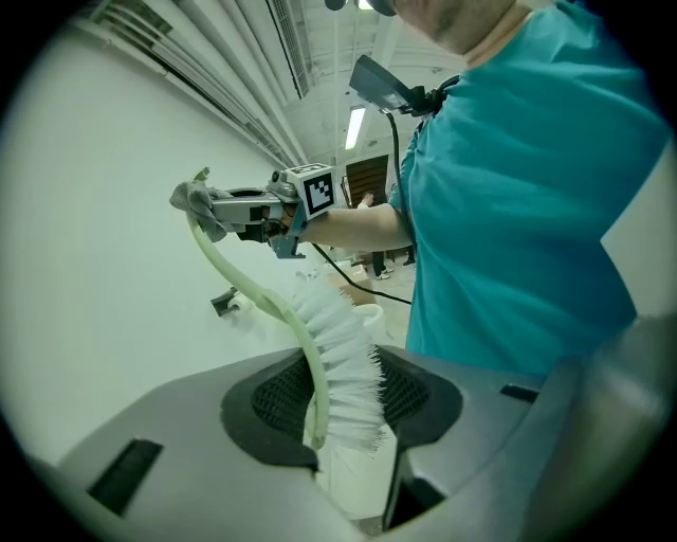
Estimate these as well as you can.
Prompt: Say how far the point at (281, 380) is from the white bristles at pixel (344, 365). I need it in cm. Digits only.
Response: 3.4

Prompt: How much distance separates the camera from the white bristles at pixel (344, 365), in cm? Digits only.
Response: 8.0

Prompt: Camera-to-point at (221, 240) range, in cm? Digits only.
Response: 86.6

